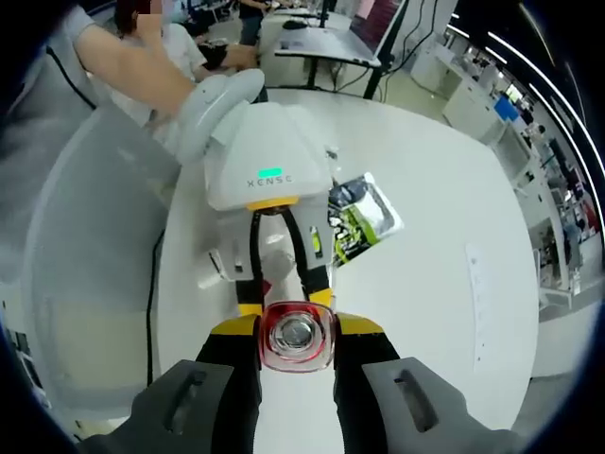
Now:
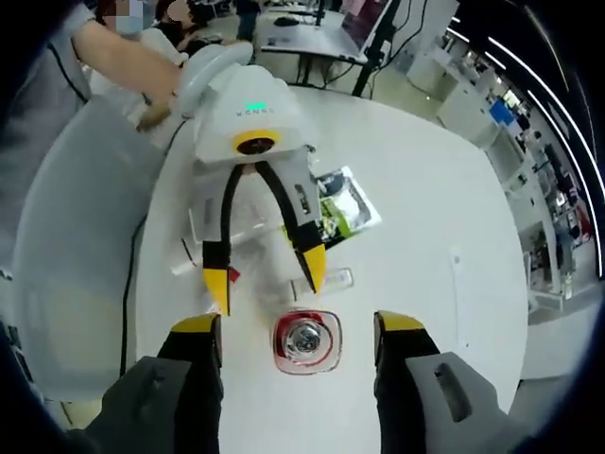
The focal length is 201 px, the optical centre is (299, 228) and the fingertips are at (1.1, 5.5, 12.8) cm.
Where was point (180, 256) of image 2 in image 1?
[206, 271]
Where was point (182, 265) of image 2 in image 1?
[209, 279]
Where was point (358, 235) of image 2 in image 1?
[383, 241]
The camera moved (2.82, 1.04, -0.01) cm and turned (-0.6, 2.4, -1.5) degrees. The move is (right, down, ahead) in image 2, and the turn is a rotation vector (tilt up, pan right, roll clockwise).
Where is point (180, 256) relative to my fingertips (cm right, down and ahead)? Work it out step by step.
Same point in image 1: (206, 271)
Lens distortion: too large to triangulate
Estimated depth ≈ 22.7 cm
Right of the camera ≈ -15.6 cm
Down from the camera ≈ 3.8 cm
From the fingertips = (right, down, depth) - fingertips = (-15.6, 3.8, 22.7) - (1.1, 5.5, 12.8) = (-16.7, -1.7, 9.9) cm
Between the fingers? no
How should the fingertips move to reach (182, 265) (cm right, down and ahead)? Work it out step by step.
Same point in image 1: (209, 279)
Lens distortion: too large to triangulate
Estimated depth ≈ 22.5 cm
Right of the camera ≈ -15.1 cm
Down from the camera ≈ 4.8 cm
From the fingertips = (right, down, depth) - fingertips = (-15.1, 4.8, 22.5) - (1.1, 5.5, 12.8) = (-16.2, -0.7, 9.7) cm
Between the fingers? no
